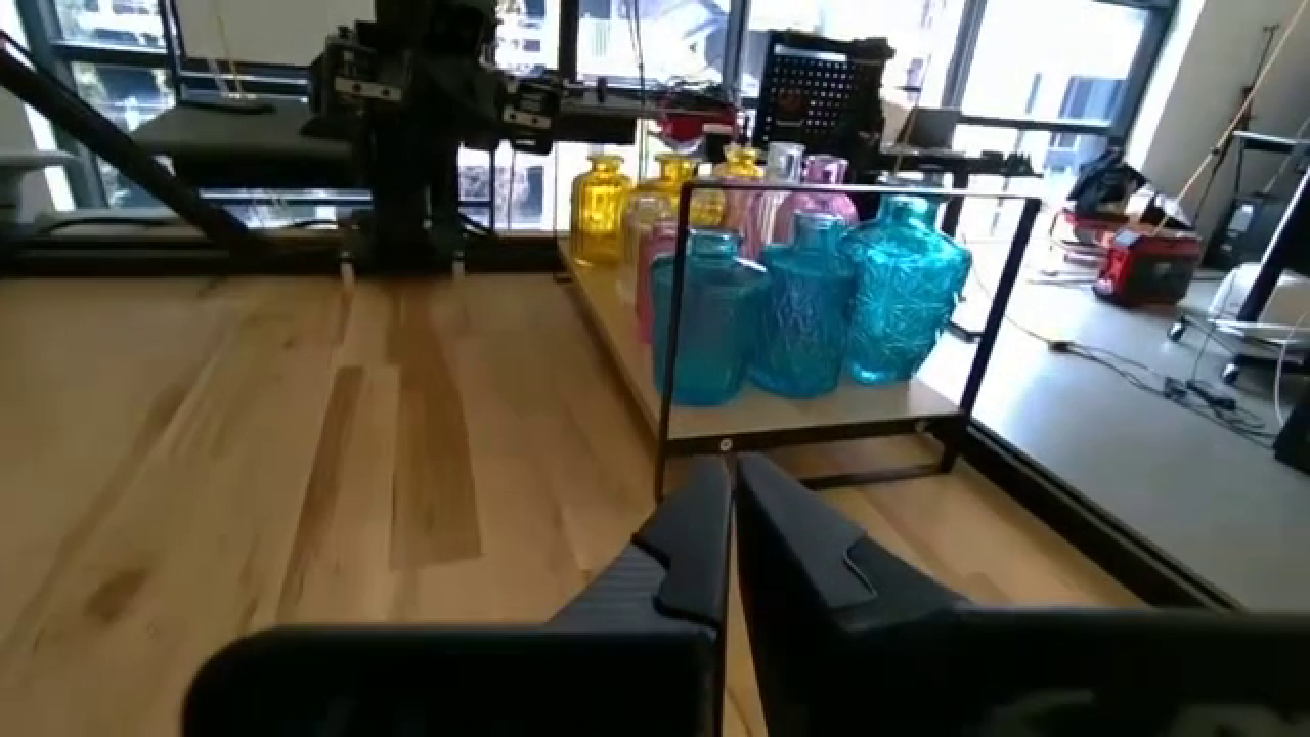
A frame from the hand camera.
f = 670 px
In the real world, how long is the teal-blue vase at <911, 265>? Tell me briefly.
Somewhere around 11.6 cm.
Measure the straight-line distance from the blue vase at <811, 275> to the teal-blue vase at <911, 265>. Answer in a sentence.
My estimate is 6.3 cm.
